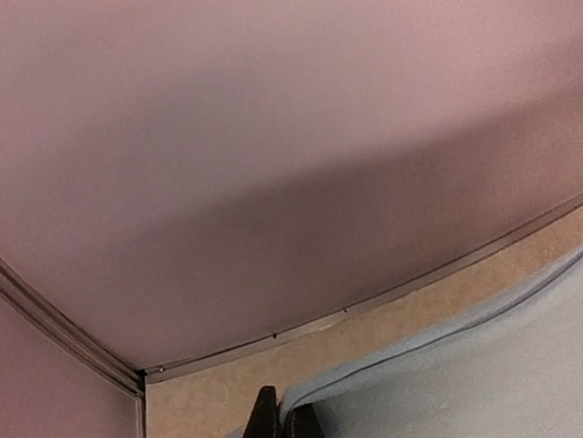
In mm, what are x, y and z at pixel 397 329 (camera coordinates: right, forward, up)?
(163, 562, -168)

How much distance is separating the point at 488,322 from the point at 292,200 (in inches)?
12.70

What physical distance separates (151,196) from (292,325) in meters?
0.34

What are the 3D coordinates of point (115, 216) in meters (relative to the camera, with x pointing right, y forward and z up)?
(-0.205, 0.419, 0.002)

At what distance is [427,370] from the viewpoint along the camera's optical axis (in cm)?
16.0

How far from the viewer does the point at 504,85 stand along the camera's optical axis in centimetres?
42.7

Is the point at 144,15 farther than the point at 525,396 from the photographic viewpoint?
Yes

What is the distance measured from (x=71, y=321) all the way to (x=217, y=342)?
0.24 metres

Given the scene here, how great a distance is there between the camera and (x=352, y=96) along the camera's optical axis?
0.40 metres

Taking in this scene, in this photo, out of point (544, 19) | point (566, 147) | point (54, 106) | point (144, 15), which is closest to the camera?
point (144, 15)

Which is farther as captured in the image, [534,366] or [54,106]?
[54,106]

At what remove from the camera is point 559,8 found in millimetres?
367

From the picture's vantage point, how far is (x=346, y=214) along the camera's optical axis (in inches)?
19.59

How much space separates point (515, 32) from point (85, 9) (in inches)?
18.61

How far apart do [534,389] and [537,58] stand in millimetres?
438

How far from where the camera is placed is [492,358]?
0.16m

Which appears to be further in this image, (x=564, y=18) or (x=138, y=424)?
(x=138, y=424)

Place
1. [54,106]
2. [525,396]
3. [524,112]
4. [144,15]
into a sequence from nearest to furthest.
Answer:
[525,396]
[144,15]
[54,106]
[524,112]

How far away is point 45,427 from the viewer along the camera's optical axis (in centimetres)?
38.5

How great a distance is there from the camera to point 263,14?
32.1cm

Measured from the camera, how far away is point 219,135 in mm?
388

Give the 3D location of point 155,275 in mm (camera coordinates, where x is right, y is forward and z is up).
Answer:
(-180, 491, -76)

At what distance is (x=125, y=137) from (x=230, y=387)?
41.1cm
